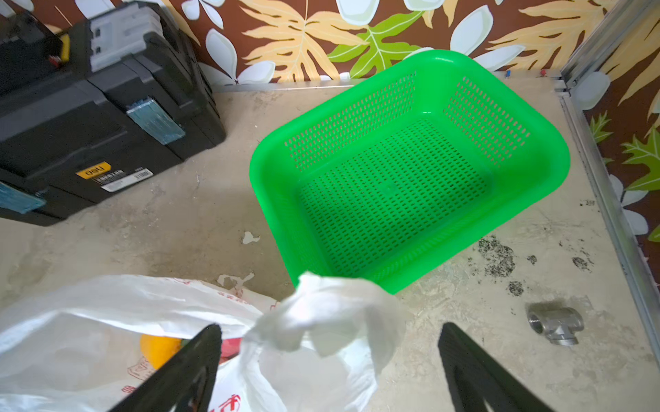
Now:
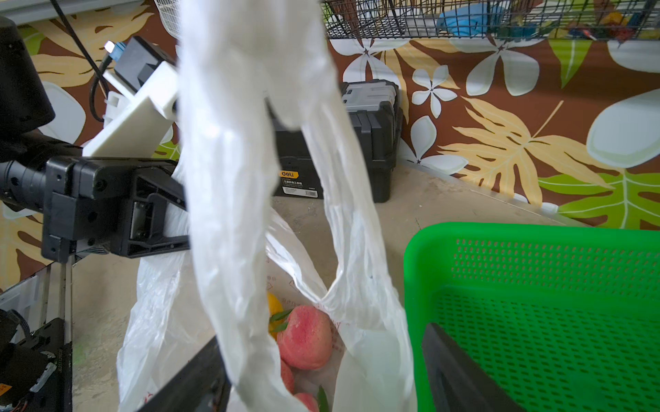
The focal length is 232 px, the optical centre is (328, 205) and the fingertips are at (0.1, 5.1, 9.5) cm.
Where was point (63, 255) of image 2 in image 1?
out of view
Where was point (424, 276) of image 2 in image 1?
[278, 187]
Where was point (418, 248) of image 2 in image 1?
[259, 169]
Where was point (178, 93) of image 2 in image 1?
out of view
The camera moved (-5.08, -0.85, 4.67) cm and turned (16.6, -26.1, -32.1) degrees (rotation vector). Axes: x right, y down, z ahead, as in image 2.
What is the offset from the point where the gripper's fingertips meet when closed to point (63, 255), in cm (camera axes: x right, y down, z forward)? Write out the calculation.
Match in image 1: out of view, so can't triangulate
Estimated depth ≈ 14.7 cm
Right of the camera ≈ -16.9 cm
Down from the camera ≈ 3.0 cm
From the fingertips = (right, down, depth) − fingertips = (-16.9, 3.0, 14.7) − (0.1, 5.1, 9.5) = (-17.0, -2.1, 5.2) cm
Would the fingertips close on that exact spot? no
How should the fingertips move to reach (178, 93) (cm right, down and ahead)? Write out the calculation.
Match in image 1: out of view, so can't triangulate
Estimated depth ≈ 16.2 cm
Right of the camera ≈ -10.5 cm
Down from the camera ≈ -7.3 cm
From the fingertips = (right, down, depth) − fingertips = (-10.5, -7.3, 16.2) − (0.1, 5.1, 9.5) = (-10.6, -12.4, 6.7) cm
Would the fingertips close on that exact spot? no
